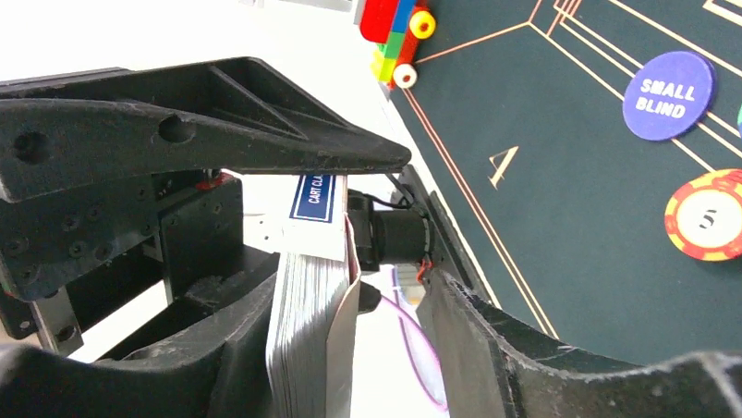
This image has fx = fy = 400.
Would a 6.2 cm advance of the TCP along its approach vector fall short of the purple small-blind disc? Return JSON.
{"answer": true}

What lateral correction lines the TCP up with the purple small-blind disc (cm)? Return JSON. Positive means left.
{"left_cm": -16.7}

